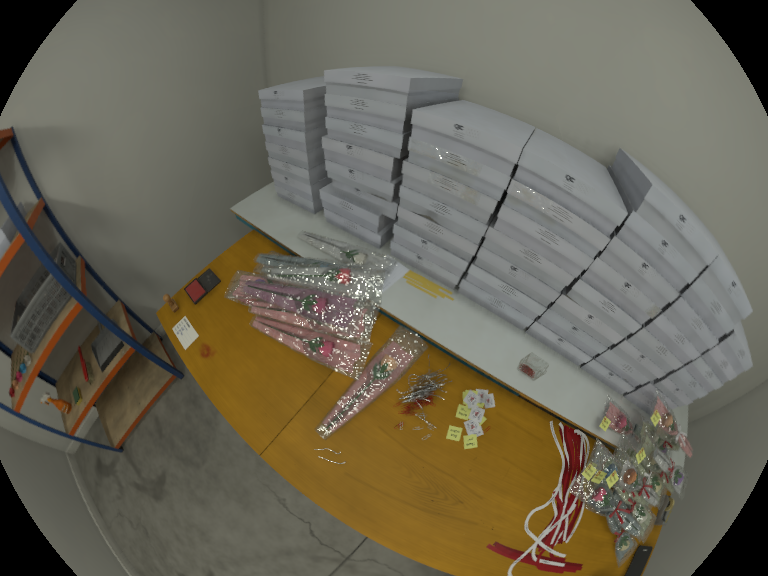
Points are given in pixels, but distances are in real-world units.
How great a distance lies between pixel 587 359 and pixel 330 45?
5.657 feet

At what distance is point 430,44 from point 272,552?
8.158 ft

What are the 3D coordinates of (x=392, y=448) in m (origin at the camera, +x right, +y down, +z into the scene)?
(0.023, 0.429, 0.585)

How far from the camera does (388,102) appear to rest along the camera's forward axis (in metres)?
0.521

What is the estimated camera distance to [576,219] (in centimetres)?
43.9

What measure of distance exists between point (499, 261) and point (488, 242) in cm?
6.4

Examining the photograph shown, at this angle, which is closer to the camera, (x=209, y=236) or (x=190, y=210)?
(x=190, y=210)

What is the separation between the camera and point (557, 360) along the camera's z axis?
0.708 meters

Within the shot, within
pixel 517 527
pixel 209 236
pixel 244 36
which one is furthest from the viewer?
pixel 209 236

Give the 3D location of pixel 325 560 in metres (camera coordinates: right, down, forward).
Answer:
(-0.308, 1.434, 0.748)

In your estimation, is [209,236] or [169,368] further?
[209,236]

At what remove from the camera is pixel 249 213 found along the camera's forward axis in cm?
103.7

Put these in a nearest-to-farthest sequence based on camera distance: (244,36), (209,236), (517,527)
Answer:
(517,527) < (244,36) < (209,236)

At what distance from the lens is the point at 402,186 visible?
2.259ft

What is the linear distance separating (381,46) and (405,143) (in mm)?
657

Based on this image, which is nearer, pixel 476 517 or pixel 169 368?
pixel 476 517

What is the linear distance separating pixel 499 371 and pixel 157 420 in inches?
78.75

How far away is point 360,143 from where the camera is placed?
2.175ft

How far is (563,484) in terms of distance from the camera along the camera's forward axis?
48.8 cm

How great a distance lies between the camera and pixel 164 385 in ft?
3.681

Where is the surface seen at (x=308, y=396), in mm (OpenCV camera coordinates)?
(-214, 308, 653)

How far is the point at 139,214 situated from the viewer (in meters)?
0.929

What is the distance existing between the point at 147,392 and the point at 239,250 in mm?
1279
